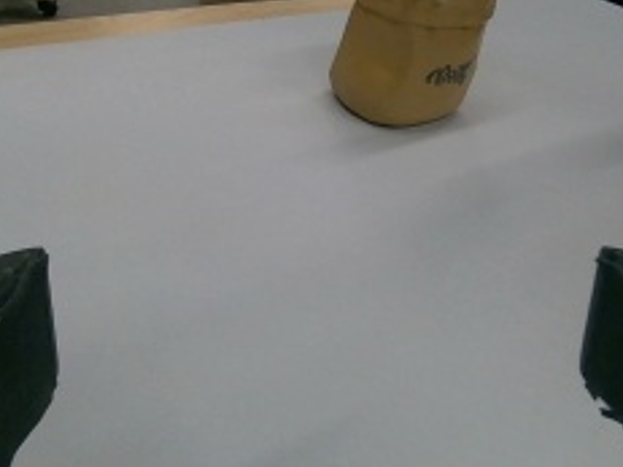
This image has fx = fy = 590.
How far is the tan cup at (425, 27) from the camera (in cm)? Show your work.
Actual size ≈ 7.6 cm
Edge pixels: (353, 4), (482, 46)
Size in pixels = √((482 - 353)² + (46 - 4)²) = 136 px
Distance from the camera = focal length · actual size / size in pixels = 590 · 7.6 / 136 = 33.0 cm
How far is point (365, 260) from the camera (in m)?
0.24
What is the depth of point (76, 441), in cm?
16.8
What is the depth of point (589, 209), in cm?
29.3
